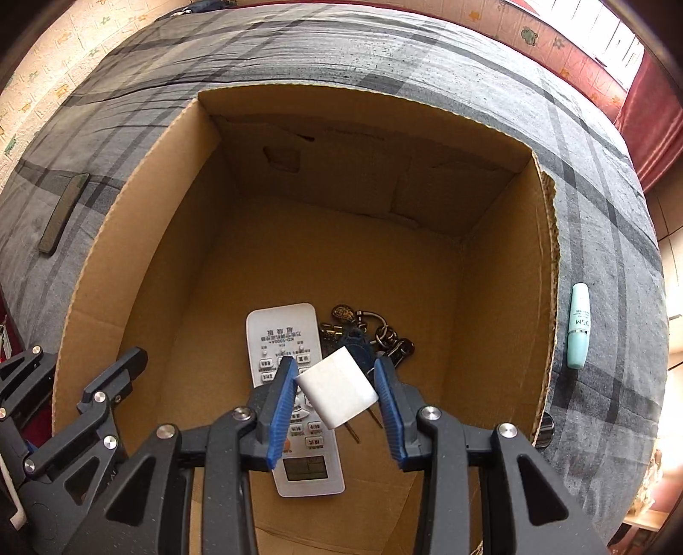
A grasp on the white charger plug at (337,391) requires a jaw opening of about 1 inch.
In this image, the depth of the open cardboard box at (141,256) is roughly 5 inches.
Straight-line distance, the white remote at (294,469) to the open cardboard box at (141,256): 7 inches.
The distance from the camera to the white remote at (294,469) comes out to 6 inches.
